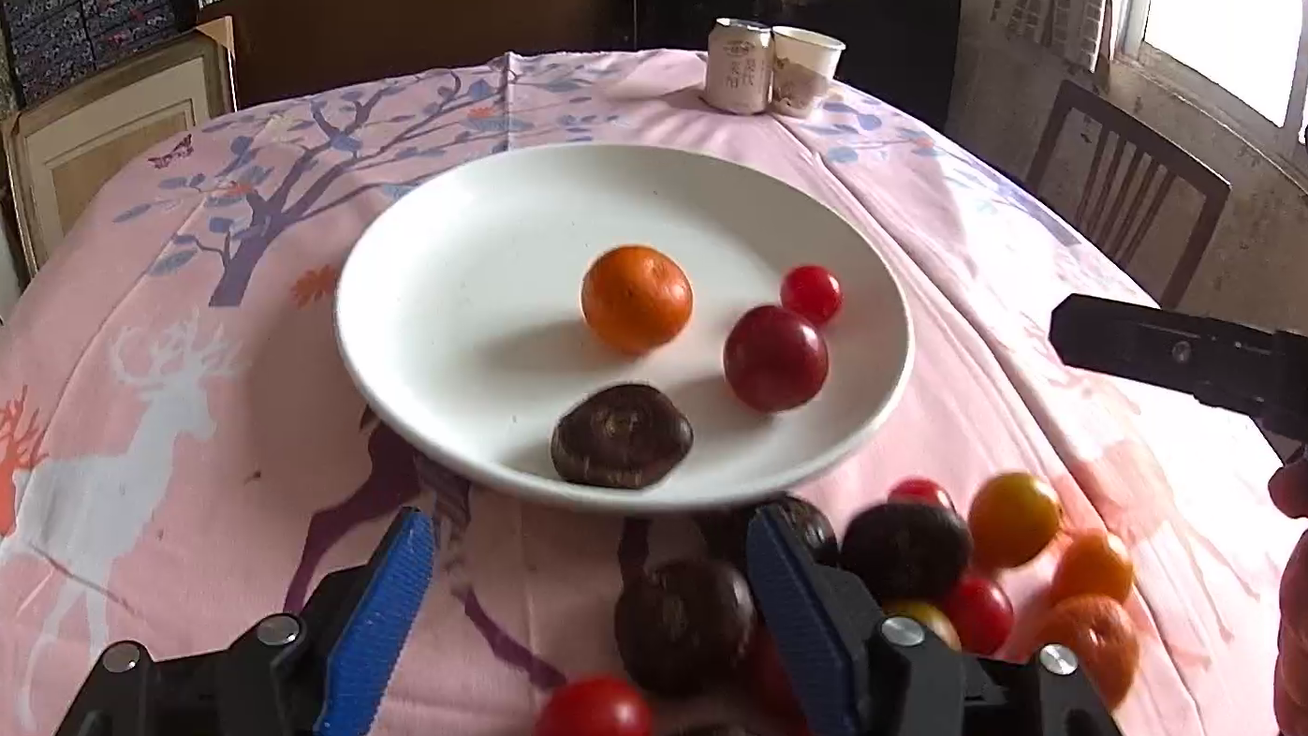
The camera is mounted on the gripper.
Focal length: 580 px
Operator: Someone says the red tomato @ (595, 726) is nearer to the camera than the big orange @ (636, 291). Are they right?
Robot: yes
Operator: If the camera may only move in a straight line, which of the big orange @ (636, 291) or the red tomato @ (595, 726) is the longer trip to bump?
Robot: the big orange
